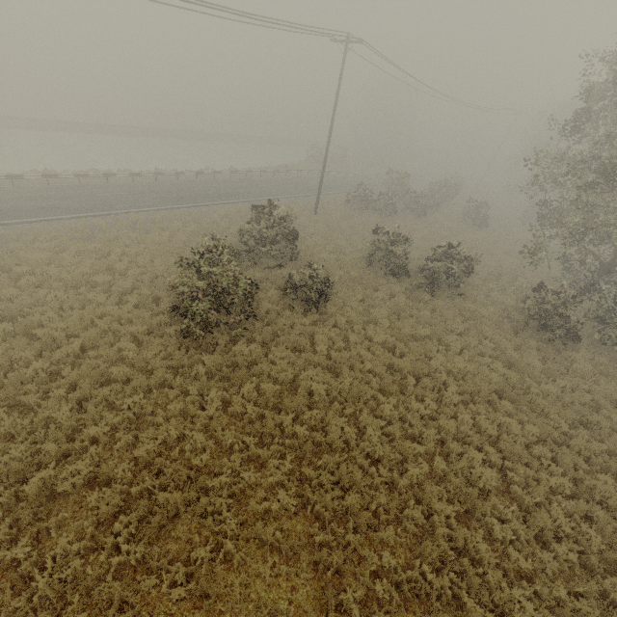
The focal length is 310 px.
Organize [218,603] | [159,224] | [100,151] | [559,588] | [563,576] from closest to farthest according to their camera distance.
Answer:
[218,603] < [559,588] < [563,576] < [159,224] < [100,151]

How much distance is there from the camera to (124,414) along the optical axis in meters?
8.74

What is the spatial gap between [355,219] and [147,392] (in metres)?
22.5

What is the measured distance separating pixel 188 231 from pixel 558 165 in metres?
22.9

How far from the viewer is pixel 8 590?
17.9 ft

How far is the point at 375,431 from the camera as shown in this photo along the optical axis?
9.05 meters

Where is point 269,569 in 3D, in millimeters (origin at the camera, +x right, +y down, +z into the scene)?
(-747, 4986, 5898)

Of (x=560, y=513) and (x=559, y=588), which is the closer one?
(x=559, y=588)

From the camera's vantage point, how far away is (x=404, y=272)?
18.0 m

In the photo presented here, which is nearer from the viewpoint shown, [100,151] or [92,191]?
[92,191]

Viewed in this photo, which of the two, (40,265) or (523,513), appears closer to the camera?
(523,513)

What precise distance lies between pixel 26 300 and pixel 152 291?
14.2 feet

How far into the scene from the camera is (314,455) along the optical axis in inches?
318

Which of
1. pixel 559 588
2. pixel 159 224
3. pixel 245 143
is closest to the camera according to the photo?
pixel 559 588

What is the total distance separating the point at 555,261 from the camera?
25.5 metres

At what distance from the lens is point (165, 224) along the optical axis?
1975 cm

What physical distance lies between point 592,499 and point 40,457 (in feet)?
47.9

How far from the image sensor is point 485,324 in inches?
623

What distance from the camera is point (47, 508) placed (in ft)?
22.1

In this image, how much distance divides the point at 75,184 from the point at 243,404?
25.1m
